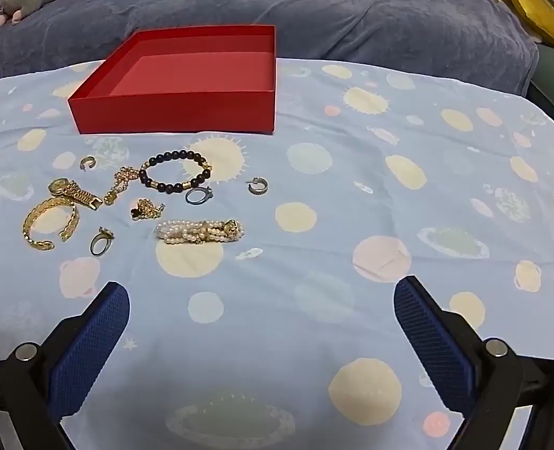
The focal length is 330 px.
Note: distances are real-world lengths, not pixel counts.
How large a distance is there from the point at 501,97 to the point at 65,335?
65.8 centimetres

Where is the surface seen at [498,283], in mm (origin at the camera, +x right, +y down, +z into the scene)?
(192, 56, 233)

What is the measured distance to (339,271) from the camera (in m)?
0.240

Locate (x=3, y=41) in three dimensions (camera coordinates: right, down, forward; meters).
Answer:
(-0.996, -0.630, 0.718)

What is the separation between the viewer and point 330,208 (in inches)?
11.00

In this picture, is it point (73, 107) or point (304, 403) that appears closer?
point (304, 403)

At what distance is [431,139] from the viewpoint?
0.355 metres

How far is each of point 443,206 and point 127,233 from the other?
0.948 ft

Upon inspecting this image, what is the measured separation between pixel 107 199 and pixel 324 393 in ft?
0.788

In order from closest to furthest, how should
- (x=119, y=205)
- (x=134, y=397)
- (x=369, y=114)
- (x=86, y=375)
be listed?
1. (x=86, y=375)
2. (x=134, y=397)
3. (x=119, y=205)
4. (x=369, y=114)

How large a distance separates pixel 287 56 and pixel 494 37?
2.397 ft

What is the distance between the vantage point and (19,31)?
71.7 centimetres

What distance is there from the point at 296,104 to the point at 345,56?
0.575 metres

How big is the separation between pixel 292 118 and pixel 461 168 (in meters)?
0.206

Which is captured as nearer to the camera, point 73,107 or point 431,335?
point 431,335

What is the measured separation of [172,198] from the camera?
0.276 m

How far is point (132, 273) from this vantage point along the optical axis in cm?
22.6

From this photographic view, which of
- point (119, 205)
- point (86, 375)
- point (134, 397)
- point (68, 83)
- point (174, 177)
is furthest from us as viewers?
point (68, 83)

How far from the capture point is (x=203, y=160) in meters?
0.303

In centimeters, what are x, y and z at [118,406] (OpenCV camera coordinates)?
(-9.6, 11.8, 16.3)

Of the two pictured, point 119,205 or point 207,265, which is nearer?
point 207,265

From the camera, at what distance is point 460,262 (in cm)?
24.6

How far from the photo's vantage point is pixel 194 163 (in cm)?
30.7
